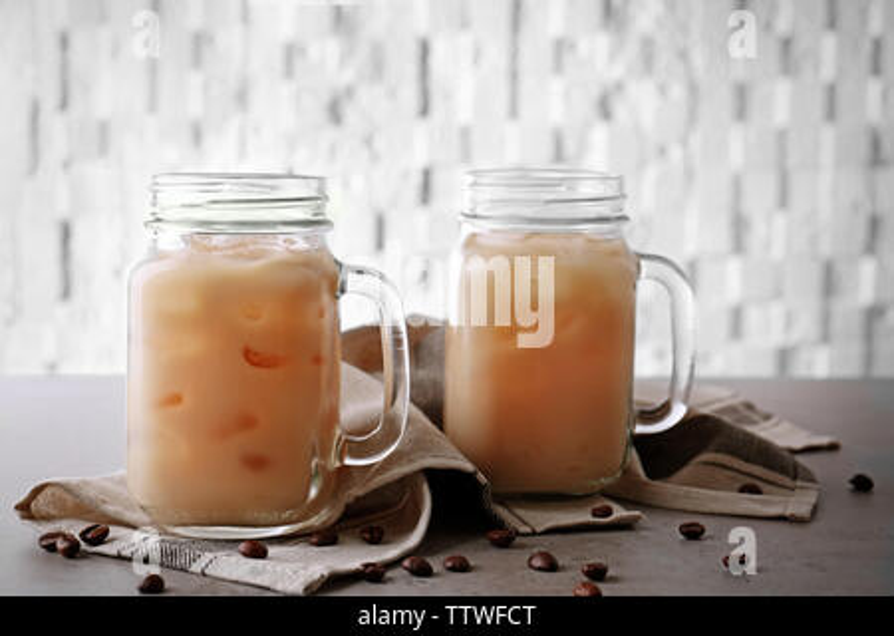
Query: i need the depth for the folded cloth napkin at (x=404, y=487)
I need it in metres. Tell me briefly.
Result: The camera is 0.812m from the folded cloth napkin at (x=404, y=487).
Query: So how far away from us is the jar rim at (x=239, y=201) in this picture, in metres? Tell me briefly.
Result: 0.766m, roughly.
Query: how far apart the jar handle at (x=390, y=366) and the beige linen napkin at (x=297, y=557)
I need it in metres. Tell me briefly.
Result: ~0.095m
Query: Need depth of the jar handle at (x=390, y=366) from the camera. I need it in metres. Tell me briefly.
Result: 0.803m.
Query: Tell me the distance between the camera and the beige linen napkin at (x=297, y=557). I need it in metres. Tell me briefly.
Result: That's 0.744m.
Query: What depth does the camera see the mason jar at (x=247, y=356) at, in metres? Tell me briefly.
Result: 0.757m from the camera.
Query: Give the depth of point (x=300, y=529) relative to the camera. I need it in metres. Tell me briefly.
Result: Around 0.780m.
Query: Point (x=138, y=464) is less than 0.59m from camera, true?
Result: no
